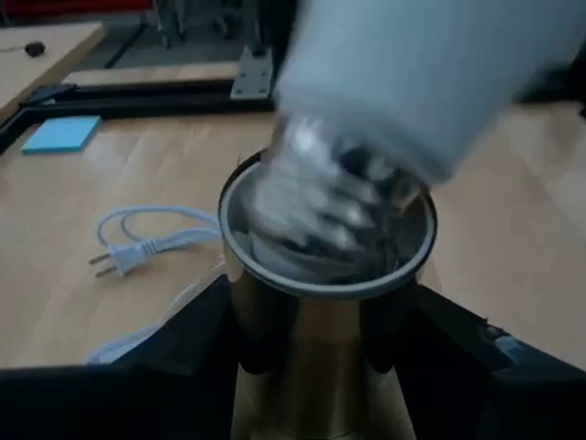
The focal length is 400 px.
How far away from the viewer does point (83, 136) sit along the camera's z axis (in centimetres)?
47.8

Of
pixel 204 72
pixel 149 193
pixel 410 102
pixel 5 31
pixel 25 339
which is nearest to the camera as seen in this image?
pixel 410 102

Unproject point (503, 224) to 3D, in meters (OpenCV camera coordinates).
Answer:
(0.180, 0.004, 0.345)

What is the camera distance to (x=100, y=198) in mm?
394

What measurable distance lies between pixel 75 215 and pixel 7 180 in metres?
0.123

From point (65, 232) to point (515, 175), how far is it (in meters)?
0.436

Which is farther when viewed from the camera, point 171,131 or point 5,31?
point 5,31

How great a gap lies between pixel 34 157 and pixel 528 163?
0.551 meters

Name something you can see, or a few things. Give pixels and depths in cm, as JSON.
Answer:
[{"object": "lightbulb", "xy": [423, 73], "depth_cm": 5.2}, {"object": "socket", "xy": [327, 262], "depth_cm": 6.7}]

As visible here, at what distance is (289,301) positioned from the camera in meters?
0.066

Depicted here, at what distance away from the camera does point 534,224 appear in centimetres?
34.3

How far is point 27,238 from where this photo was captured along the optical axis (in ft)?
1.163

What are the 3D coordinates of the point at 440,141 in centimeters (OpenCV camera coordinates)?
(2.0, -1.1, 5.6)

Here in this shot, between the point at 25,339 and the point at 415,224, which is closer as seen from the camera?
the point at 415,224

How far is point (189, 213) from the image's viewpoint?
0.372 m

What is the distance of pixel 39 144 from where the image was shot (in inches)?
18.39

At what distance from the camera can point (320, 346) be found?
71 mm

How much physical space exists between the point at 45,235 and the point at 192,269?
154mm
